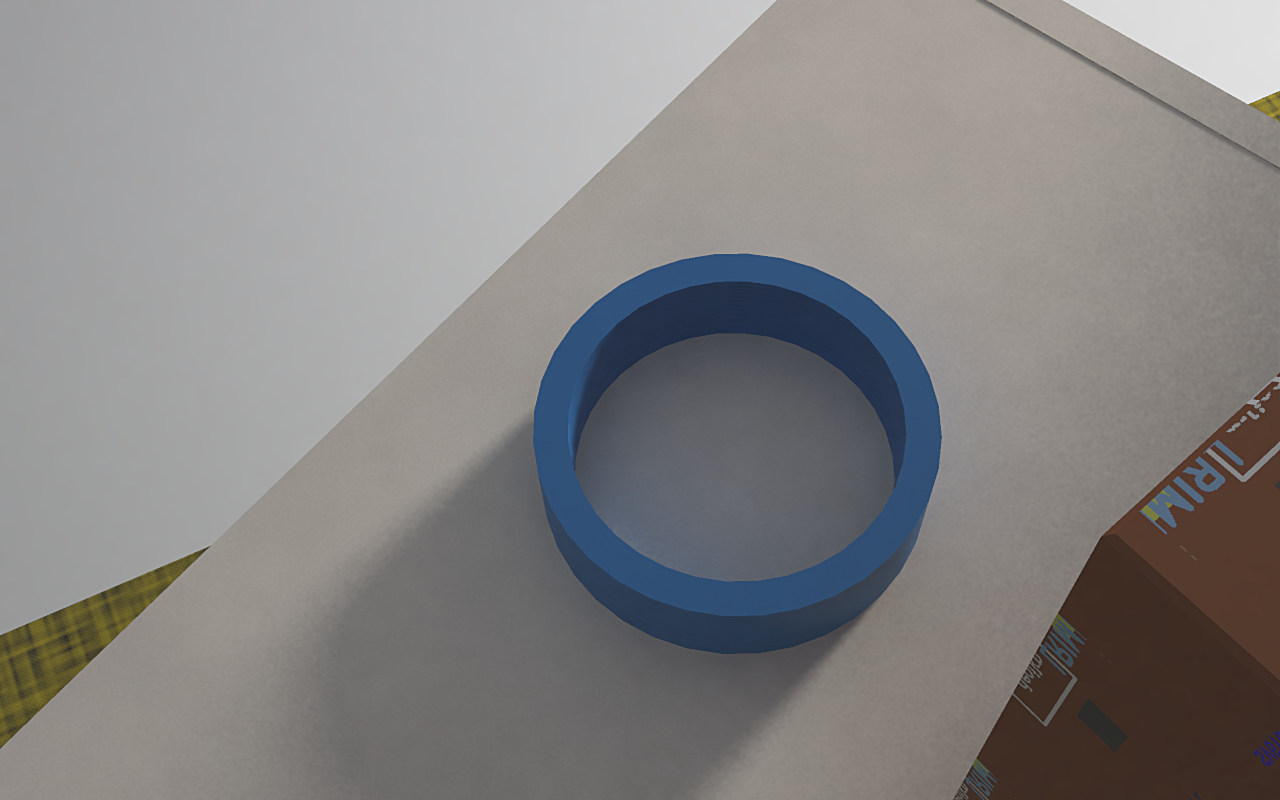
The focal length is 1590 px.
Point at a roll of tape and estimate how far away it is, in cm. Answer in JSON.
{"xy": [759, 310], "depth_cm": 38.7}
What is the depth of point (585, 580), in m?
0.362
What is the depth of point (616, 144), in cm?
172.4
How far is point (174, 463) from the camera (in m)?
1.556
